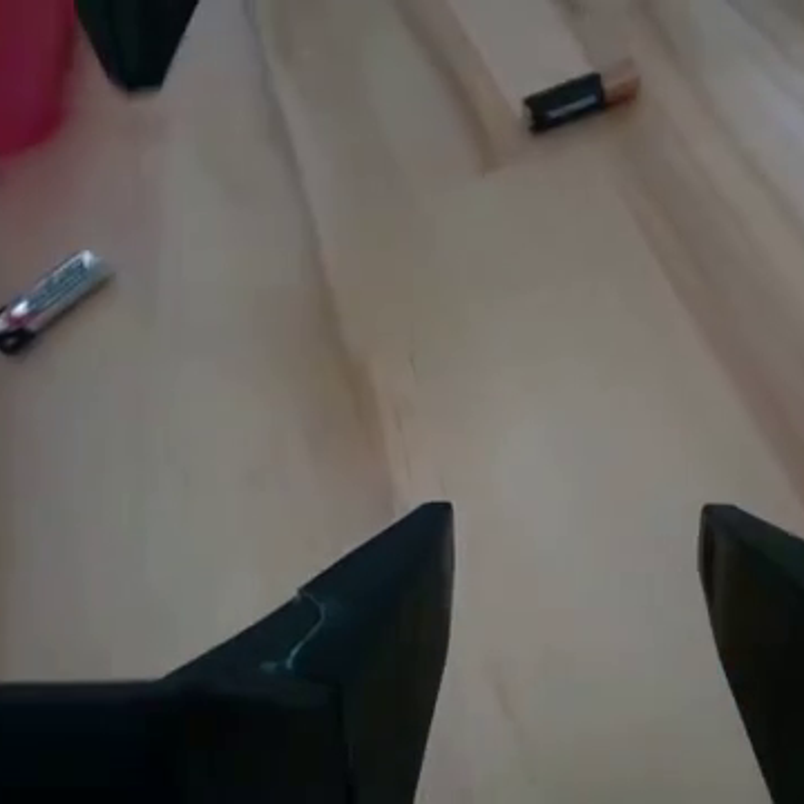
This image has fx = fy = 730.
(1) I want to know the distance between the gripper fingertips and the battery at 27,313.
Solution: Distance is 0.260 meters.
